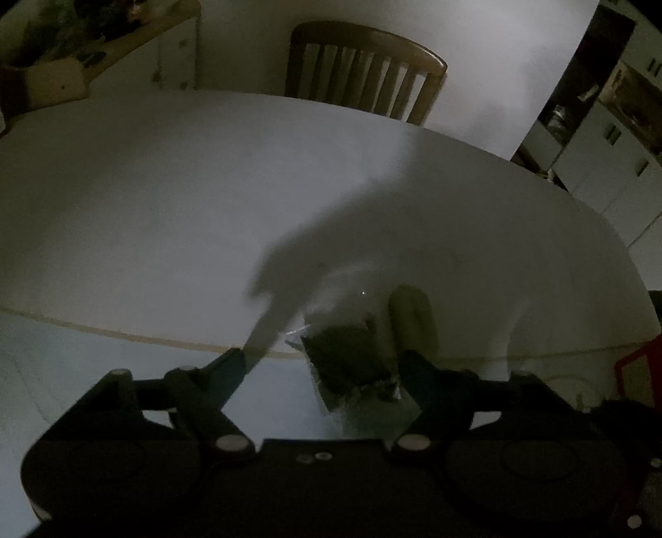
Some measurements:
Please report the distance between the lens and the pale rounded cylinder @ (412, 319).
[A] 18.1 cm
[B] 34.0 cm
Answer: [A]
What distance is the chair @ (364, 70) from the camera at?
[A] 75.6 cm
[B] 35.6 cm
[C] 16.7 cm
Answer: [A]
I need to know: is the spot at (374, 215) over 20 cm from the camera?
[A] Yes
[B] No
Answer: [A]
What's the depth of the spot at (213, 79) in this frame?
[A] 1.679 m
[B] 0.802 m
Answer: [B]
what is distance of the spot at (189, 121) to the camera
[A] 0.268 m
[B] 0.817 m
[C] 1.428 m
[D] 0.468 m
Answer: [A]
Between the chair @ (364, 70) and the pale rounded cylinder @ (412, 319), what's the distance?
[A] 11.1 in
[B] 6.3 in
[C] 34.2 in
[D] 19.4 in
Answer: [C]
